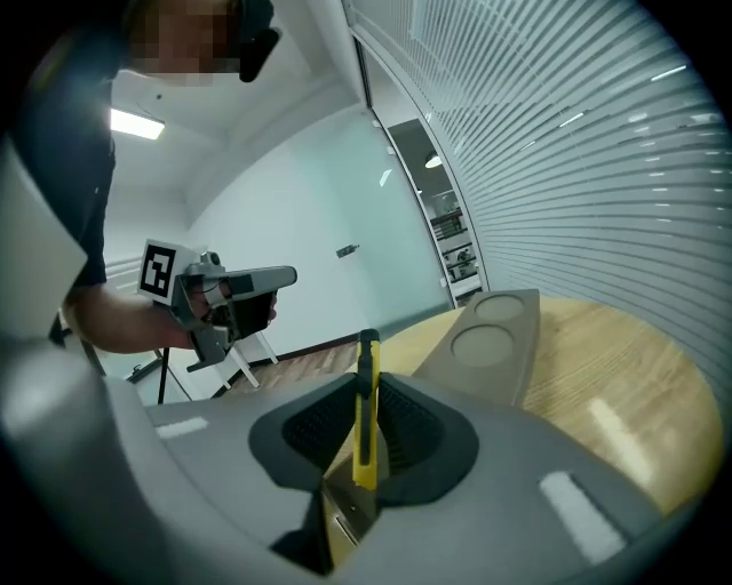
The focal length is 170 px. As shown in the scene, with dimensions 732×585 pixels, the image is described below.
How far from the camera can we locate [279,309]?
77.38 inches

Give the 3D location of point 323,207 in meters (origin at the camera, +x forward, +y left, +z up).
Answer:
(1.566, 0.452, 0.808)

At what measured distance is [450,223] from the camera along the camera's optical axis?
1842 millimetres

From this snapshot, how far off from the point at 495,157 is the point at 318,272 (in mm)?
1675

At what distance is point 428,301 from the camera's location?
170.5cm

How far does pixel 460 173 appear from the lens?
58.9 cm

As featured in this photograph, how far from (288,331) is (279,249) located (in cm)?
101.9

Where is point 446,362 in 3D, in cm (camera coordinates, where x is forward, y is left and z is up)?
(18.6, -9.1, -8.6)

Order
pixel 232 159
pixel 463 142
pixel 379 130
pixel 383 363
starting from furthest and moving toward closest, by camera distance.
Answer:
pixel 232 159 > pixel 379 130 > pixel 463 142 > pixel 383 363

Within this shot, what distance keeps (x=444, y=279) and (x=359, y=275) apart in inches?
33.24

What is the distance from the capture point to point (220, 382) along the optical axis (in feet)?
6.077

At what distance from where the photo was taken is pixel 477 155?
446 mm

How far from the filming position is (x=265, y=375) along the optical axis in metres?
1.956

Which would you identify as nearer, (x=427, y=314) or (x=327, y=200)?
(x=327, y=200)

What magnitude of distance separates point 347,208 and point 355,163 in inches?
17.39

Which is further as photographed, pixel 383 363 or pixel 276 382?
pixel 276 382

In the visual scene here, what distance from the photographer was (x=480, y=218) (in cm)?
60.8
